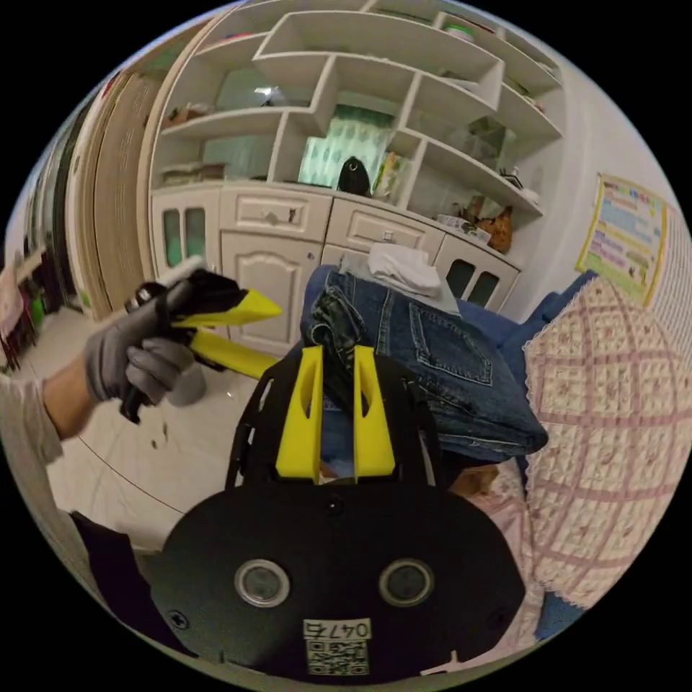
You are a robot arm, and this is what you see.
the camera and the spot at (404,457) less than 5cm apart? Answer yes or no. No
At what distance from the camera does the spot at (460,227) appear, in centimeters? 91.8cm.
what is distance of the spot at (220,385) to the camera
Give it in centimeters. Looks like 92.0cm.
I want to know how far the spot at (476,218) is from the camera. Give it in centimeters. About 109.1cm.
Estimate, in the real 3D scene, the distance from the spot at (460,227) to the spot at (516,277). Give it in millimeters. Around 580mm.
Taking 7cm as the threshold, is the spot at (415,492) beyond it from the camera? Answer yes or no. No
